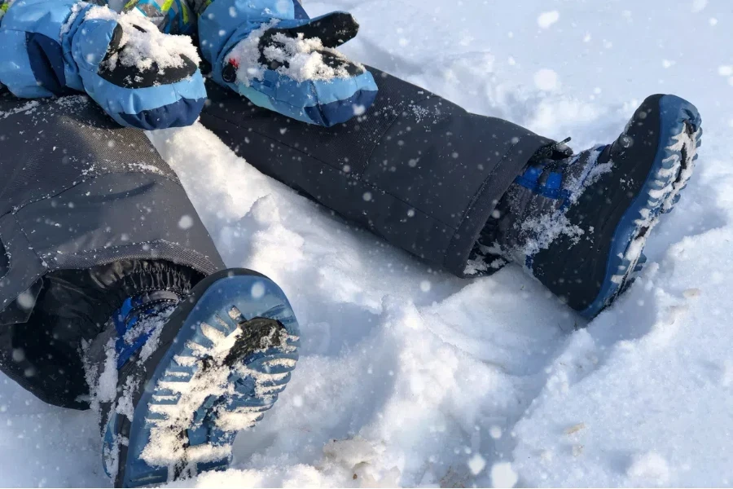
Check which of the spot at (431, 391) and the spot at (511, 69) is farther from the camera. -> The spot at (511, 69)
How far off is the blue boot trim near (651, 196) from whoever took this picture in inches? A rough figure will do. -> About 34 inches
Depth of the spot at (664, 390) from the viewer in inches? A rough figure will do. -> About 33 inches
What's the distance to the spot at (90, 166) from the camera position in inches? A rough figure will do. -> About 33 inches
